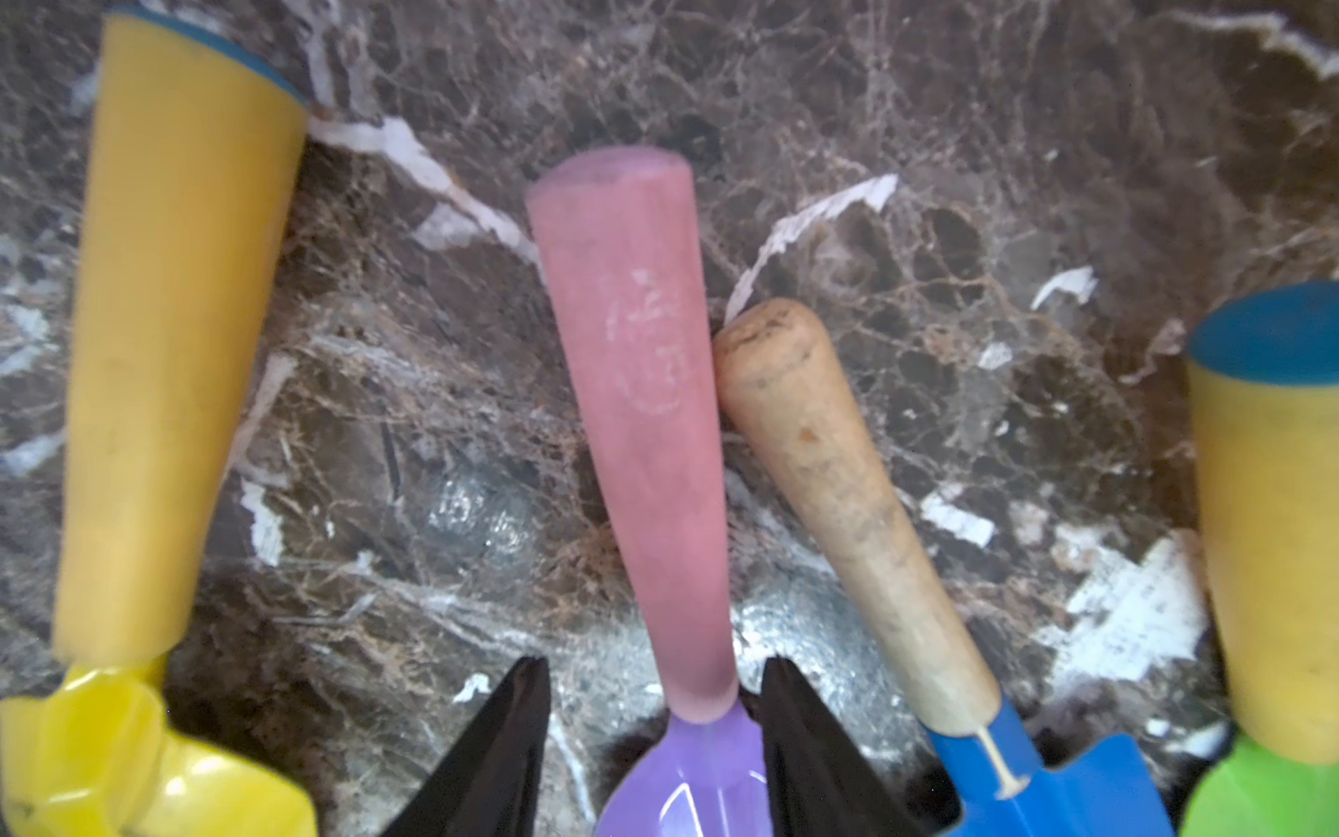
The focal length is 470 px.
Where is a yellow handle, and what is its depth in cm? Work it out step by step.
Location: (197, 126)
Edge pixels: (138, 663), (209, 44)
Apparent size = √((209 − 138)² + (663 − 44)²) = 623 px
Actual size ≈ 10.0 cm
Distance = focal length × actual size / apparent size = 470 × 10.0 / 623 = 7.5 cm
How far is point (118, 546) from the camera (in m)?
0.080
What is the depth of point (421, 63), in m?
0.089
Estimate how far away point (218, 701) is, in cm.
11.6
